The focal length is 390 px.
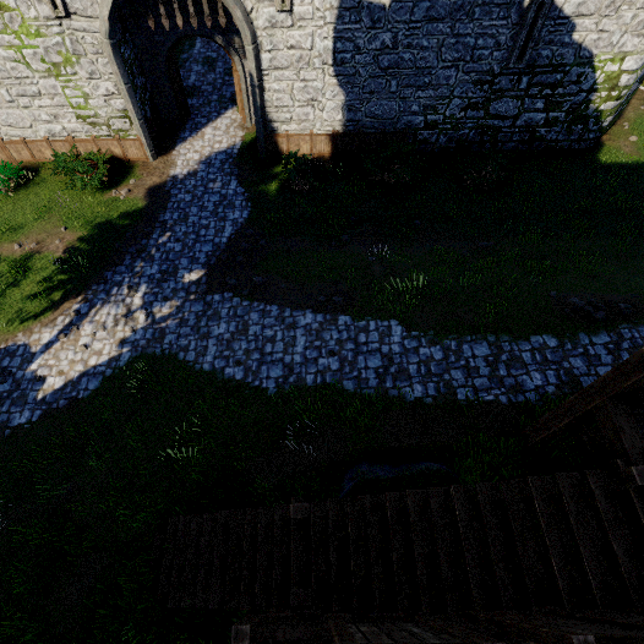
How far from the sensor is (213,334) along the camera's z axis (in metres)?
12.3

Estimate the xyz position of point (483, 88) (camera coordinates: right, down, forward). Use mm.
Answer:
(6211, -8995, 16097)

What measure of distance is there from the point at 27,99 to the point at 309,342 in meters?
15.0

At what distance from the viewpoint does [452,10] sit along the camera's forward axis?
1395 cm

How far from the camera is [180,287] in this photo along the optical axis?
1365 centimetres

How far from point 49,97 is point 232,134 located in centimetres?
724

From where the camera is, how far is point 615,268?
1321 cm

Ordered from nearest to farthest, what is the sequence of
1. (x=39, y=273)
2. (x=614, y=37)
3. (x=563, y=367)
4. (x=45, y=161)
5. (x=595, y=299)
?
(x=563, y=367), (x=595, y=299), (x=39, y=273), (x=614, y=37), (x=45, y=161)

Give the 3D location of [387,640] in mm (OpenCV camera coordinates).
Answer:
(534, 2622, 3090)

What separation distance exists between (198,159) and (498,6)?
12.4 meters

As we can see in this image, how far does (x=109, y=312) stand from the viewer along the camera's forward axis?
1297cm

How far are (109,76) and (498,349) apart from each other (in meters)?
16.6

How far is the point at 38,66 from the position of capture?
571 inches

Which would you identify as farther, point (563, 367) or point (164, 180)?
point (164, 180)

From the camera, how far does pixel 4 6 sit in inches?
513

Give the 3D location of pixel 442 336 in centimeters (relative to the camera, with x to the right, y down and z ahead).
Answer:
(325, 42, 1078)

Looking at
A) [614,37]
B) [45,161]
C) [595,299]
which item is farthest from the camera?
[45,161]

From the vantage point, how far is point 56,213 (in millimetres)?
15362

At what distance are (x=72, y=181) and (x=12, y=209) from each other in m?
2.82

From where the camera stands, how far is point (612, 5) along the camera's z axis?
1415cm

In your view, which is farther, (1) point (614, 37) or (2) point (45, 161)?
(2) point (45, 161)

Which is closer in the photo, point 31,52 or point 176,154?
point 31,52

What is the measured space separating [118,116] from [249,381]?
12.8 meters
